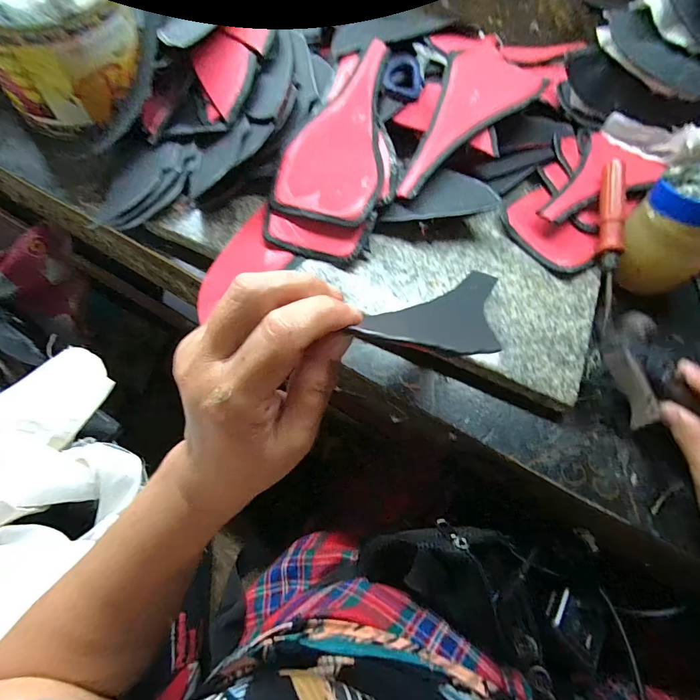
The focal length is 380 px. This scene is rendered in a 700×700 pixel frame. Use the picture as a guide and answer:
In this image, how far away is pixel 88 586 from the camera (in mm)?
217

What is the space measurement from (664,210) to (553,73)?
0.294 meters

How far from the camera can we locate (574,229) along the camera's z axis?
37.0 centimetres

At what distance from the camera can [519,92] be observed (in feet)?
1.207

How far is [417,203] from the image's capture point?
1.129 ft

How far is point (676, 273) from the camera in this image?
12.83 inches

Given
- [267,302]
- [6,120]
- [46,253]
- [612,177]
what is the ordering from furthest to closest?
[46,253] → [6,120] → [612,177] → [267,302]

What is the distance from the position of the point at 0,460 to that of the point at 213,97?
377 mm

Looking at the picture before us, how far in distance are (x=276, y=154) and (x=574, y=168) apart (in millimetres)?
305

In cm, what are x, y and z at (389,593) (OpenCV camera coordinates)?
(3.4, 20.9, 32.6)

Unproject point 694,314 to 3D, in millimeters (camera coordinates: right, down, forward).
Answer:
(331, -34, 364)

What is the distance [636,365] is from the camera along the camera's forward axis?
27.2 centimetres

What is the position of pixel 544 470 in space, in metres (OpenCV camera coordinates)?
(0.150, 0.093, 0.292)

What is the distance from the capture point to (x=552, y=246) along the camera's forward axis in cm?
36.4

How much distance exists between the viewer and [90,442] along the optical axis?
0.363 meters

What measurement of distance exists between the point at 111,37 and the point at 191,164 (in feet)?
0.485

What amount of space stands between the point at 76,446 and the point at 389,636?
330 millimetres

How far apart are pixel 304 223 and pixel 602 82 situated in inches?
15.56

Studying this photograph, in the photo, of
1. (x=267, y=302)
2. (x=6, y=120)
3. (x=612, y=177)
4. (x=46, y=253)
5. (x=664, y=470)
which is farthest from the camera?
(x=46, y=253)

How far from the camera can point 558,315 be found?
33.2 cm

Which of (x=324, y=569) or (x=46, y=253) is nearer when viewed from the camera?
(x=324, y=569)

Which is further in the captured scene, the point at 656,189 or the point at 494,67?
the point at 494,67

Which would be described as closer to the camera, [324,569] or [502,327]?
[502,327]
